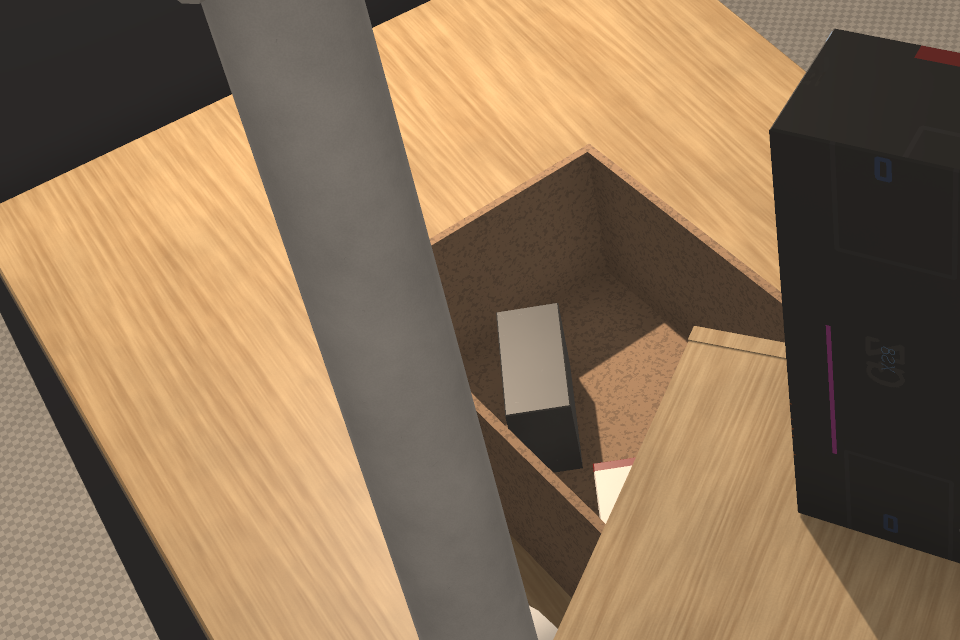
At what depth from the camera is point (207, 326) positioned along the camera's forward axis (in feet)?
4.784

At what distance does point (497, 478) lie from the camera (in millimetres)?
1231

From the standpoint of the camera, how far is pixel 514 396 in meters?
1.267

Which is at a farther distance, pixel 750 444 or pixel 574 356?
pixel 574 356

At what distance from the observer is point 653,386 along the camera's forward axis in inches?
52.73

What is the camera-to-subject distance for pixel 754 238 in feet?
4.684

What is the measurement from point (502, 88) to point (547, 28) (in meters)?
0.082

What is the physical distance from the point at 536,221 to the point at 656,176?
0.176 m

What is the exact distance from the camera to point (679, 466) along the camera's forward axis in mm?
835

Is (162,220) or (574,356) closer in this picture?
(574,356)

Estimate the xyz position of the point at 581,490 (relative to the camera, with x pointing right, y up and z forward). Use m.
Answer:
(0.067, -0.113, 1.286)

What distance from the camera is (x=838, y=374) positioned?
731mm

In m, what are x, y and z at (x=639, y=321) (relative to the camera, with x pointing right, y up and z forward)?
(0.114, -0.001, 1.384)

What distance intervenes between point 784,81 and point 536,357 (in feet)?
1.288

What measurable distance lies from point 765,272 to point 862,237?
73.3 centimetres

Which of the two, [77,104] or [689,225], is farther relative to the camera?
[77,104]

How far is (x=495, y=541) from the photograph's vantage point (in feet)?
3.080

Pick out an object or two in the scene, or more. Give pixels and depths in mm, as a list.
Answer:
- box [539,385]: 1270 mm
